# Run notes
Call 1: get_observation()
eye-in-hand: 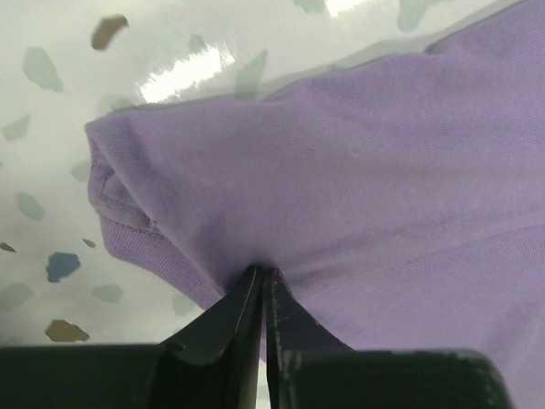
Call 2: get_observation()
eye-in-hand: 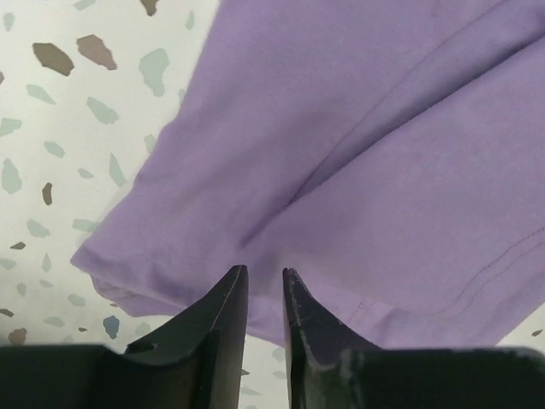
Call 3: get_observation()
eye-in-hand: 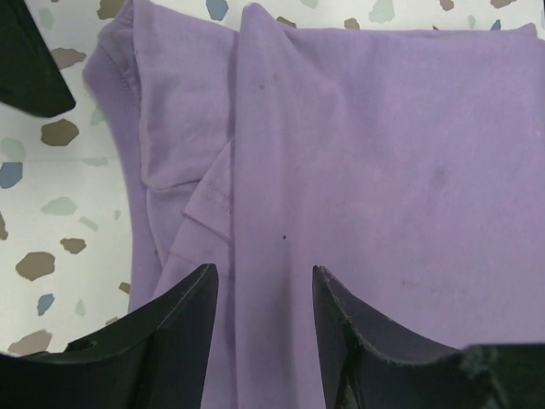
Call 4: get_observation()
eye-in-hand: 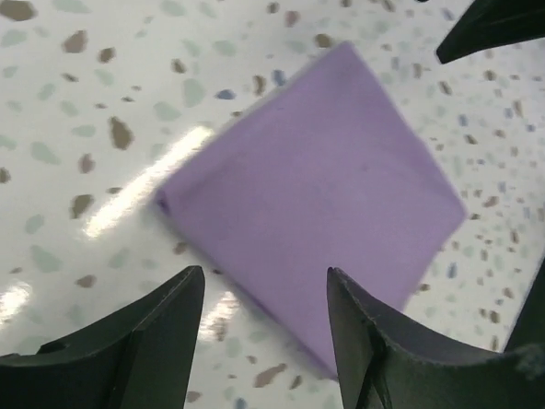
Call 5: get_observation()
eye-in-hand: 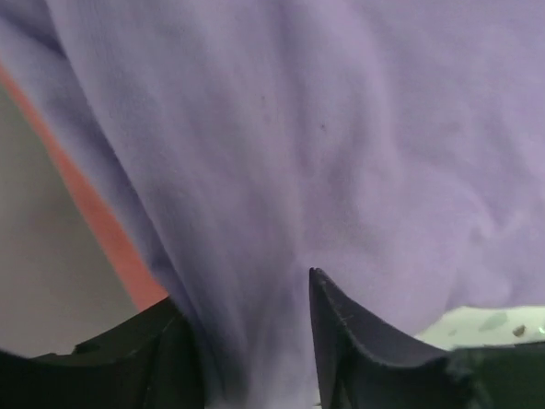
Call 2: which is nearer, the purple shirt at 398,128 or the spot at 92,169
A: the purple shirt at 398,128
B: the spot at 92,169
A
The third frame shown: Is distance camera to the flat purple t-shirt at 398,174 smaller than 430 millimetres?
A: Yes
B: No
A
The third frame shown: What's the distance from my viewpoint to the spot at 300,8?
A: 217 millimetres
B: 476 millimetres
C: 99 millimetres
A
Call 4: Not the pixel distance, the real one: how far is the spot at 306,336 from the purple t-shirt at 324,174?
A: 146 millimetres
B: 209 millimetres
A
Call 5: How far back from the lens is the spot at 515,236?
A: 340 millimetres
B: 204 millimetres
B
